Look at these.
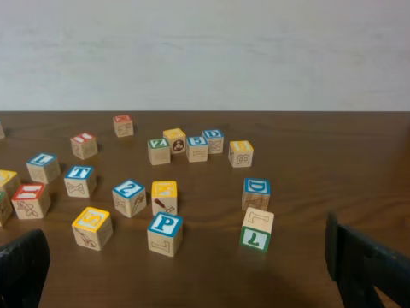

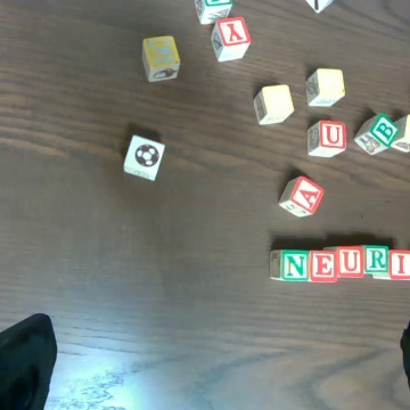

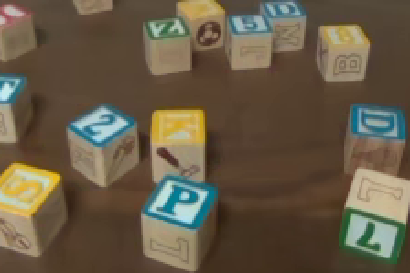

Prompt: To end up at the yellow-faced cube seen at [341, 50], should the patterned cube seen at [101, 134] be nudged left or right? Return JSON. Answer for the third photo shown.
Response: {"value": "right"}

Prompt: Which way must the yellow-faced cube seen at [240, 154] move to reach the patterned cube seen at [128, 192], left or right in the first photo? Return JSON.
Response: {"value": "left"}

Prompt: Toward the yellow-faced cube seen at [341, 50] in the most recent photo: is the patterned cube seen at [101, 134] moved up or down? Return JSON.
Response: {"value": "up"}

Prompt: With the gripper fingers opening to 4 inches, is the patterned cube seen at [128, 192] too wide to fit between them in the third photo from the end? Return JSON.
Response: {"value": false}

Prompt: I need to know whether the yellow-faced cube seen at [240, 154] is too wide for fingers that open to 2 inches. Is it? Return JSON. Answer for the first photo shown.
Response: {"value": false}

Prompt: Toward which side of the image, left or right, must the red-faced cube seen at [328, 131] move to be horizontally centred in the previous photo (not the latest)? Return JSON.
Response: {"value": "left"}

